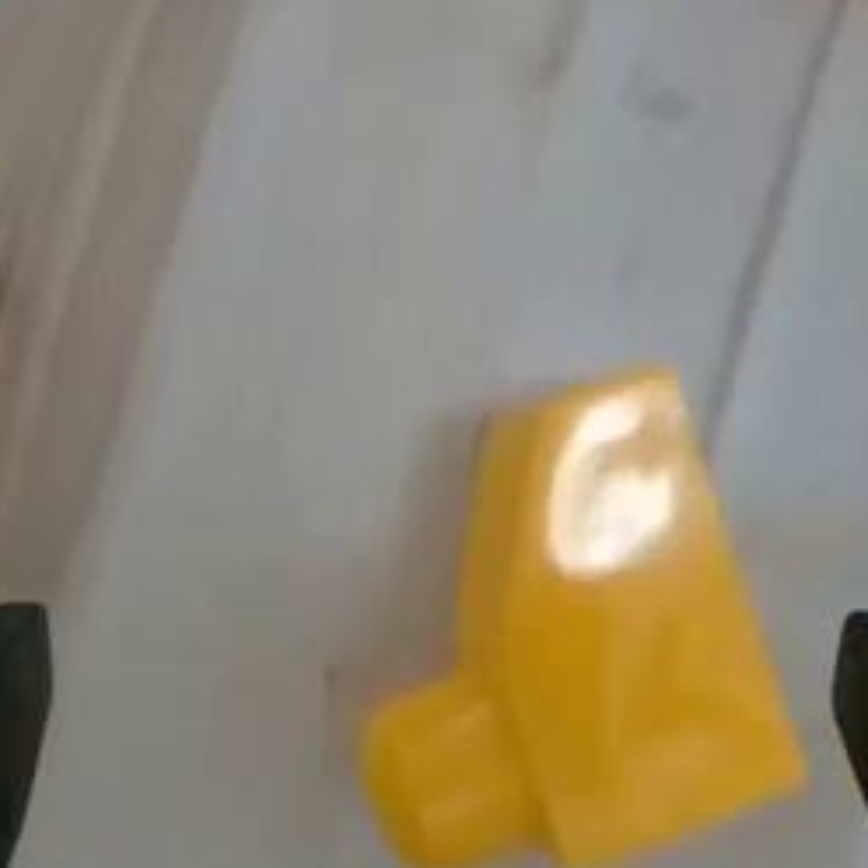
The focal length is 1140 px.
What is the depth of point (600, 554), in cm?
15.8
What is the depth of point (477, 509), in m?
0.182
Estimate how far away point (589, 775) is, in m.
0.158
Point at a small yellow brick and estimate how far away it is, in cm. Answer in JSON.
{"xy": [603, 666], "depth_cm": 15.8}
